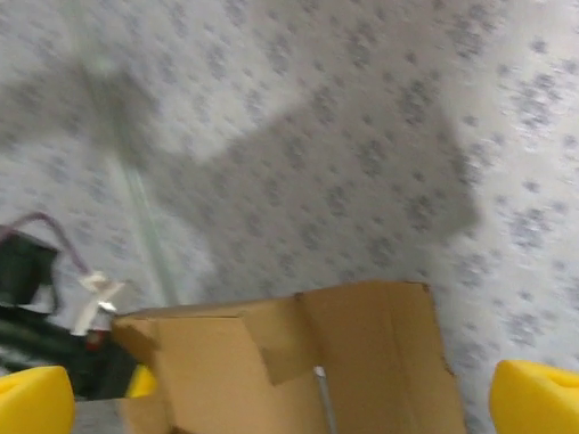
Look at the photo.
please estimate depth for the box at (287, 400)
32.4 cm
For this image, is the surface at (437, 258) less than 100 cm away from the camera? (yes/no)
Yes
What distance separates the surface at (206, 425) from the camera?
42.7 cm
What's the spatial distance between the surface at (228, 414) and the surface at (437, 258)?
30.2 cm
